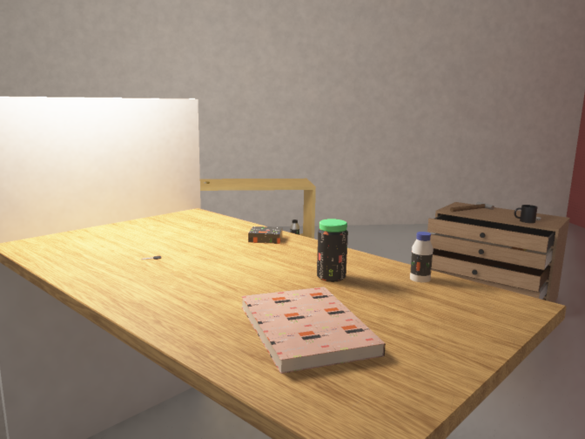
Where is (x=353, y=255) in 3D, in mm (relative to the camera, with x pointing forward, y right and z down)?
(1287, 155, 92)

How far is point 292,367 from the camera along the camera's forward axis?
743 millimetres

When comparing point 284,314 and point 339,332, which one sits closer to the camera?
point 339,332

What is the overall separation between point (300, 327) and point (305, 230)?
1.90 metres

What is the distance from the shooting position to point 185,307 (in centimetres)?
96.2

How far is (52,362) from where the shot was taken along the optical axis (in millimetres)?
1500

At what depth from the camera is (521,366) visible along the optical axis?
82.43 inches

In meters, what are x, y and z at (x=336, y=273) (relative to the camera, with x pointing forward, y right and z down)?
(1.092, 0.094, 0.117)

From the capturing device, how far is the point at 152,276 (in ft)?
3.67

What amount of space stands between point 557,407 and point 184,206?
1.50m

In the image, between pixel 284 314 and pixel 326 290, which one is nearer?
pixel 284 314

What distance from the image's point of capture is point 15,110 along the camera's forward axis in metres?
1.31

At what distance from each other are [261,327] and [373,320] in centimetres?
21.4

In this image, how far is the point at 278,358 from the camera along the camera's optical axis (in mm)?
750

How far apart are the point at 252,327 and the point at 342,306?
16.6cm

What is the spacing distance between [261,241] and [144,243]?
0.31m

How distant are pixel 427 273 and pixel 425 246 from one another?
0.196 feet

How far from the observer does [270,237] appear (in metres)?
1.38

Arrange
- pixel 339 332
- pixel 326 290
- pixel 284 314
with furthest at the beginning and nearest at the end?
pixel 326 290, pixel 284 314, pixel 339 332

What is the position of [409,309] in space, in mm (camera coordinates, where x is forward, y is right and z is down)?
(965, 223, 171)

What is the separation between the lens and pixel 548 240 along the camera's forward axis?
238.7 centimetres

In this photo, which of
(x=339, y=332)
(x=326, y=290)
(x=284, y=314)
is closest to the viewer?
(x=339, y=332)
